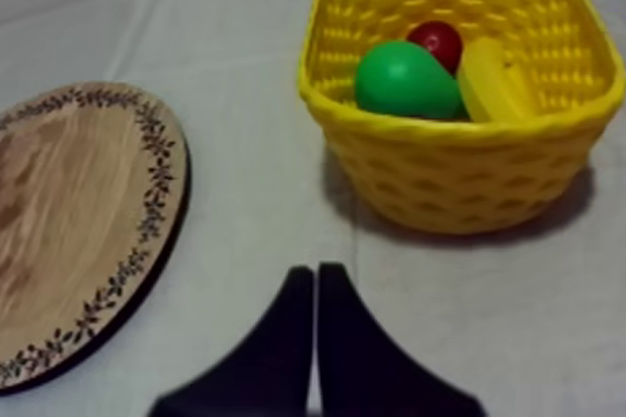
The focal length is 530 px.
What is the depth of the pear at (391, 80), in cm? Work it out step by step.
True size ≈ 7.0 cm
Endpoints: (353, 80), (456, 80)
Apparent size = 456 − 353 = 103 px
Distance = focal length × true size ÷ apparent size = 530 × 7.0 ÷ 103 = 36.0 cm
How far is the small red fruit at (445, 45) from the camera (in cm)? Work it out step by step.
True size ≈ 3.8 cm
Endpoints: (420, 25), (460, 57)
Apparent size = √((460 − 420)² + (57 − 25)²) = 51 px
Distance = focal length × true size ÷ apparent size = 530 × 3.8 ÷ 51 = 39.5 cm
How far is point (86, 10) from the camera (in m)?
0.59
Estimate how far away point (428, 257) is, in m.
0.30
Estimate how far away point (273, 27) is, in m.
0.49
